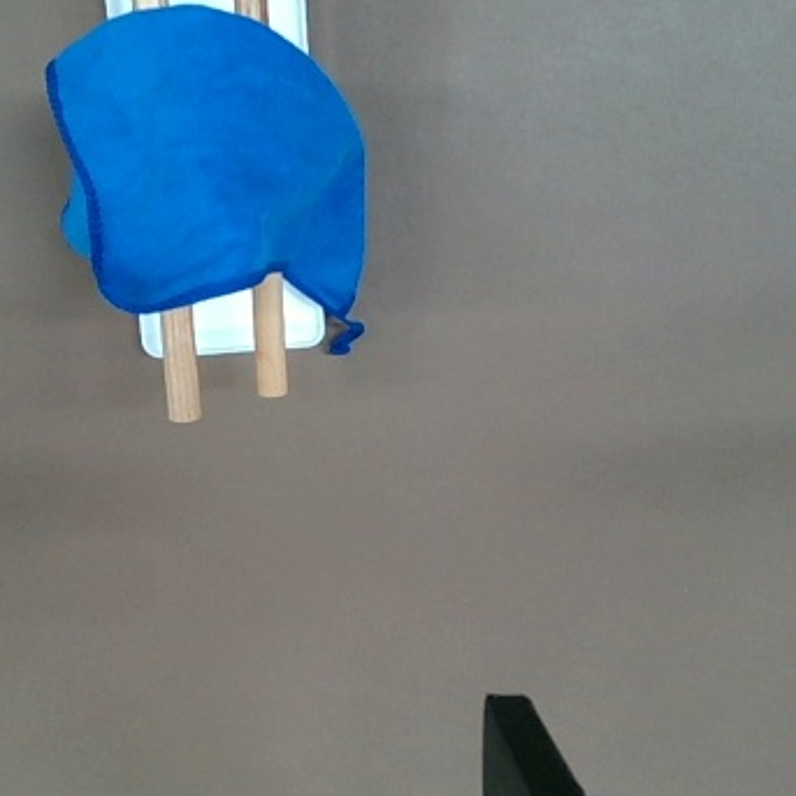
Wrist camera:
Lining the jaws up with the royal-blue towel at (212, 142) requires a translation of 0.016 m to the left and 0.135 m up.
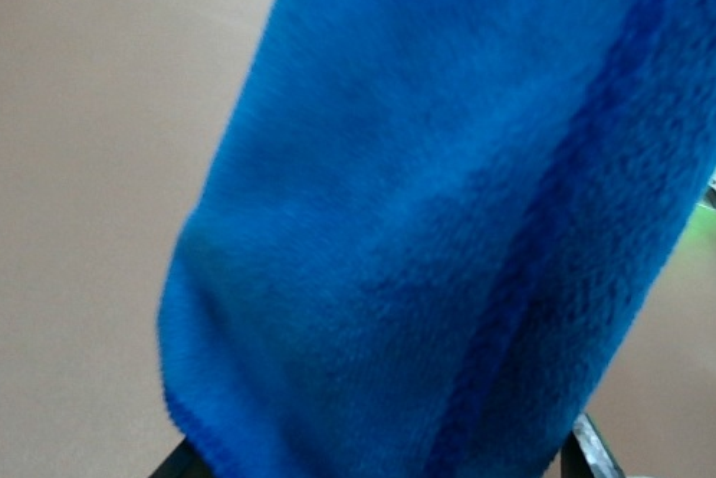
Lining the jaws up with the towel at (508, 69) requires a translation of 0.025 m to the right and 0.095 m up.
